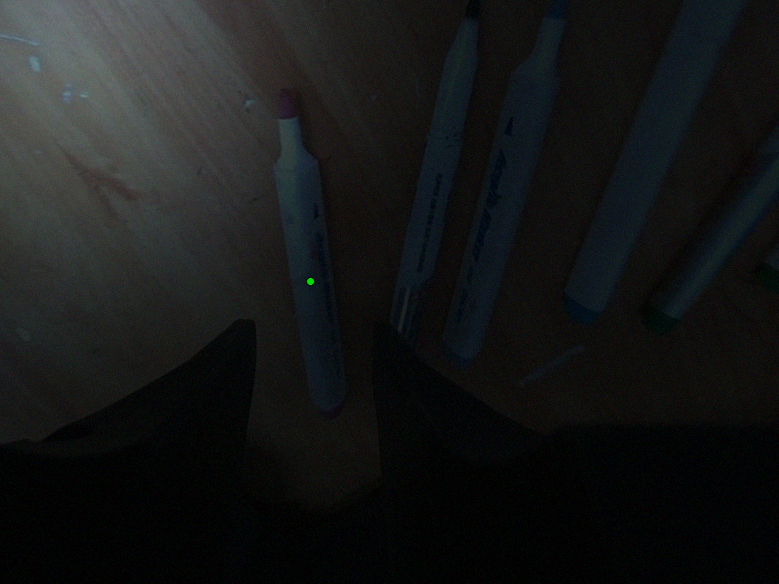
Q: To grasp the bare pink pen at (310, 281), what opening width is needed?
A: 1.3 centimetres, roughly.
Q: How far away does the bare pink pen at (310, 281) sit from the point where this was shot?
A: It's roughly 16.2 centimetres from the lens.
